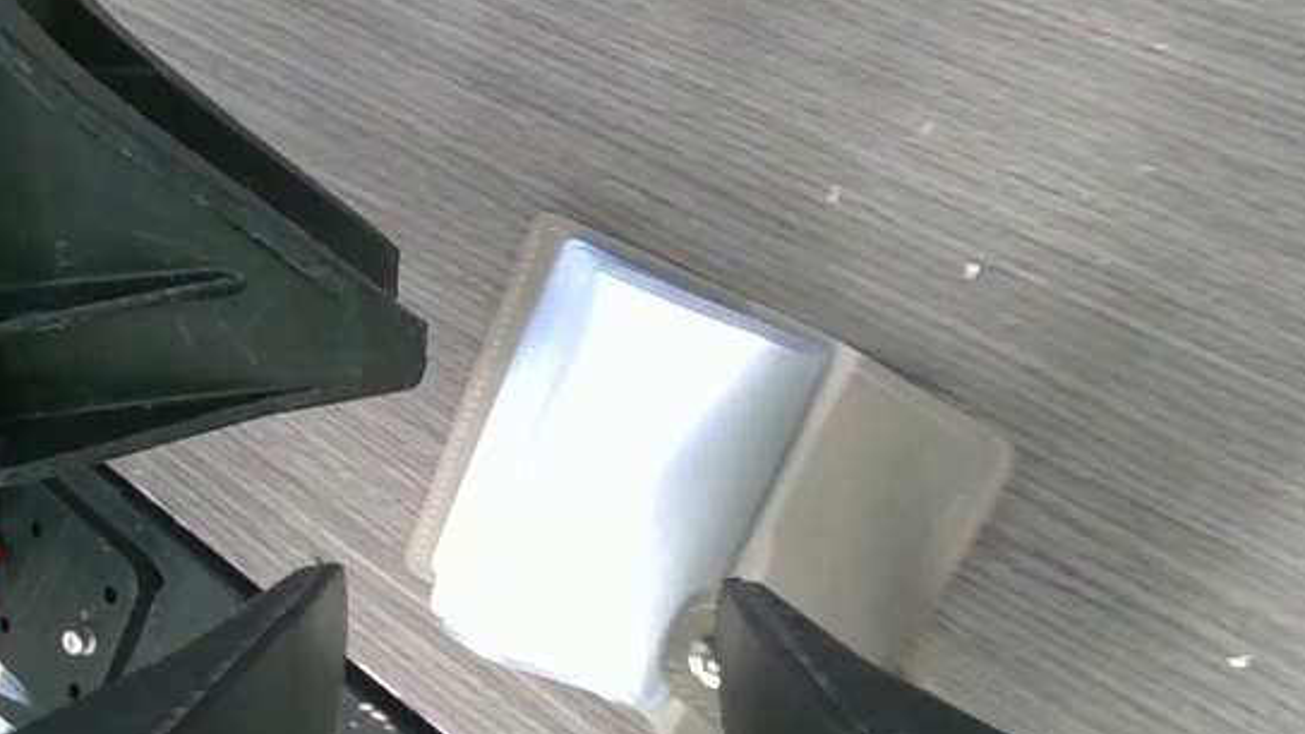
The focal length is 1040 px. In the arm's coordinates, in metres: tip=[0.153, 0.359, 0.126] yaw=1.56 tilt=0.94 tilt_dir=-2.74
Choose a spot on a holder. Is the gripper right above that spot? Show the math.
Holder: pixel (598, 468)
Where the gripper would land: (753, 536)
Error right in the image: about -0.027 m
Error up in the image: about 0.016 m
Image right, in the arm's axes = (cos(yaw), sin(yaw)) = (cos(1.56), sin(1.56)) = (0.011, 1.000)
Image up, in the arm's axes = (-sin(yaw), cos(yaw)) = (-1.000, 0.011)
Move = error right * image right + error up * image up = -0.027 * (0.011, 1.000) + 0.016 * (-1.000, 0.011) = (-0.016, -0.027) m
Target = tip + move = (0.153, 0.359) + (-0.016, -0.027) = (0.137, 0.332) m
Distance to move = sqrt((-0.016)^2 + (-0.027)^2) = 0.031 m
Lined up (within 0.02 m)? 0.031 >= 0.02, so no
